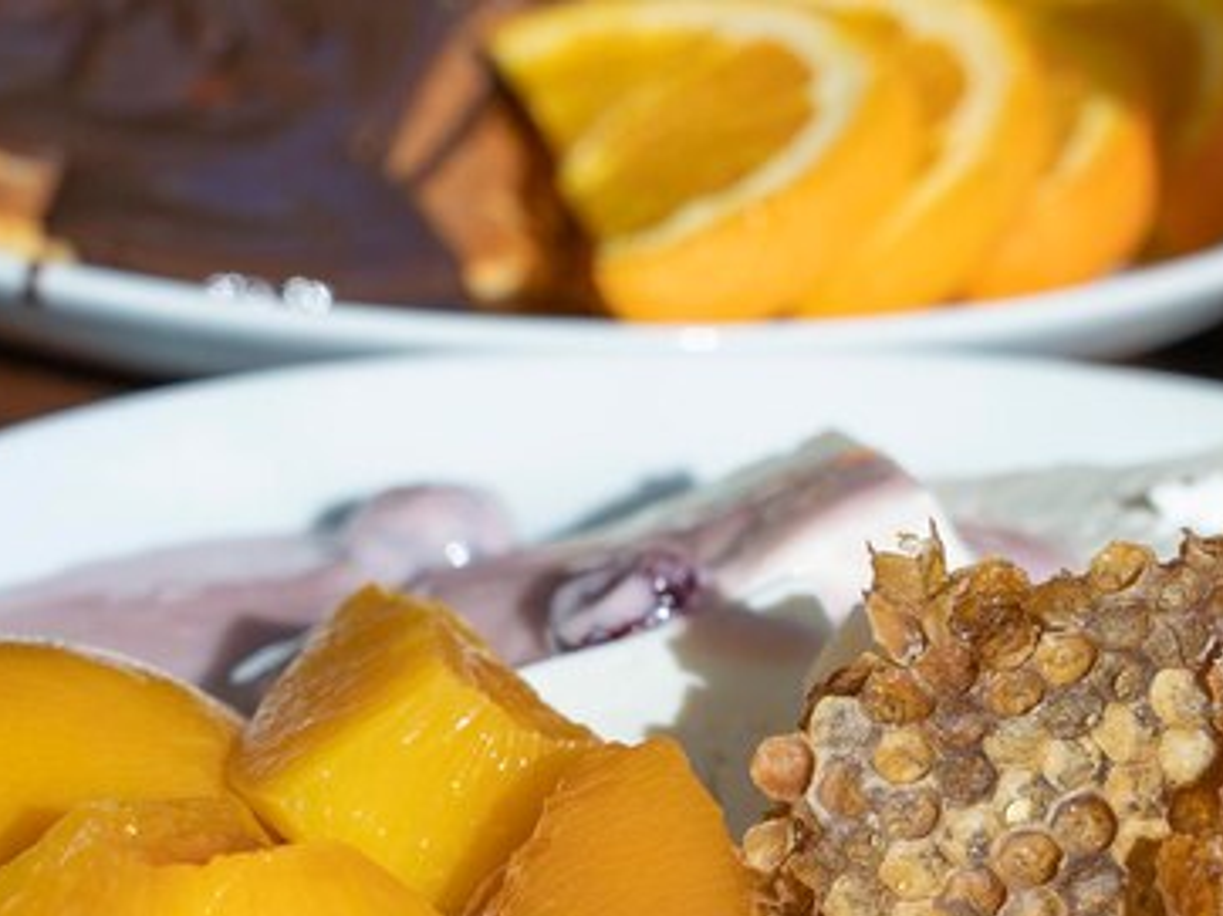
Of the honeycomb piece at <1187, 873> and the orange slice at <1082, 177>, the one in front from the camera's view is the honeycomb piece.
